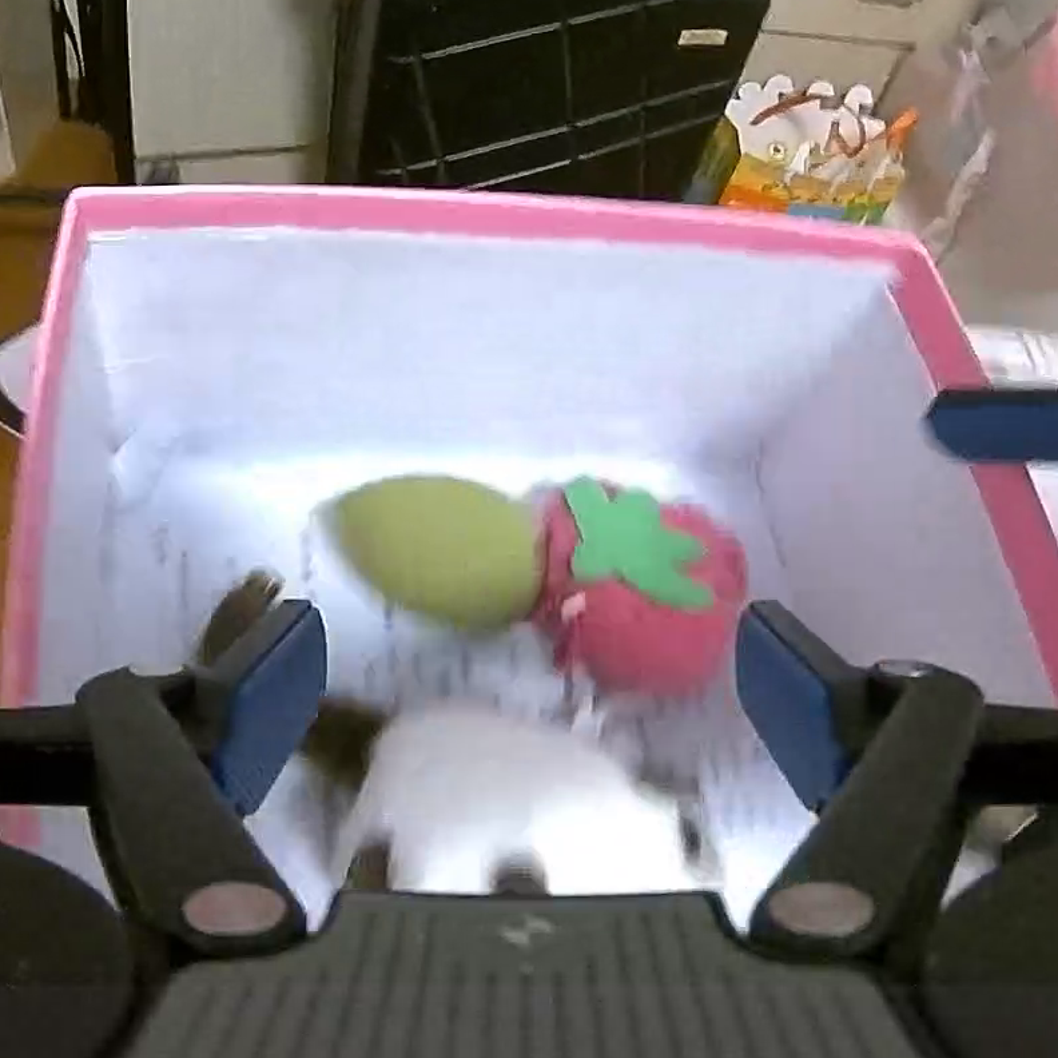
A pointer held at the red strawberry plush @ (651,615) should indicate the green egg-shaped plush @ (440,544). Which way in the image does it aim horizontally, right or left?
Answer:
Left
If the camera rolled a half turn around its lens axis, which side of the image would the pink box @ (50,420) be on, right or left?
Answer:
Right
Suppose another picture is butted against this photo's left edge. Is the pink box @ (50,420) nearer that shared border than the opposite edge?
Answer:
Yes
